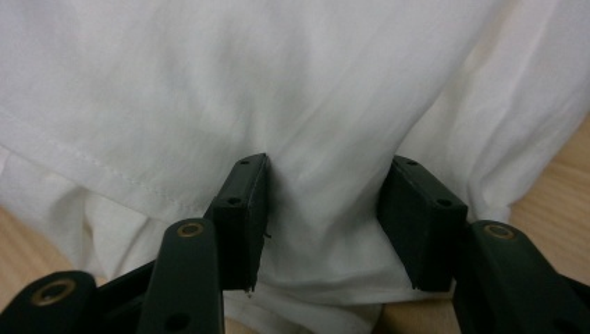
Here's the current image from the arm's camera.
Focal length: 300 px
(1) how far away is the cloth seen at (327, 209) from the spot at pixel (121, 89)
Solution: 10.8 cm.
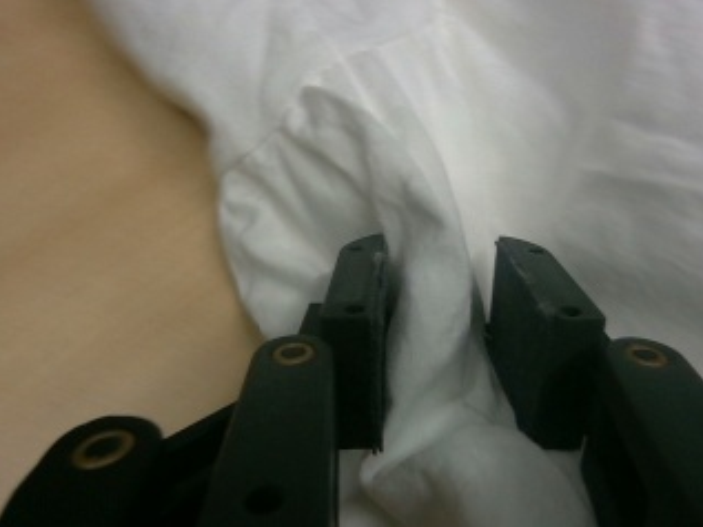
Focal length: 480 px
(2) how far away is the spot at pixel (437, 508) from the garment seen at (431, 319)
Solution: 3.4 cm.
